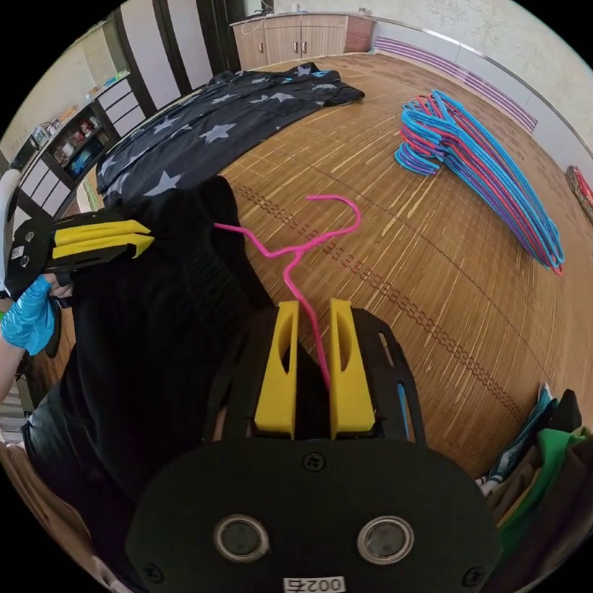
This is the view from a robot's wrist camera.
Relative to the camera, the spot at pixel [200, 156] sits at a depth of 27.4 cm.
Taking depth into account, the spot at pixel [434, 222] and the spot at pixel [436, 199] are 5.1 cm apart.
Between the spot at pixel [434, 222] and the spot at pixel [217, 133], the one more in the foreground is the spot at pixel [434, 222].
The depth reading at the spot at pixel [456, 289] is 18.7 cm.
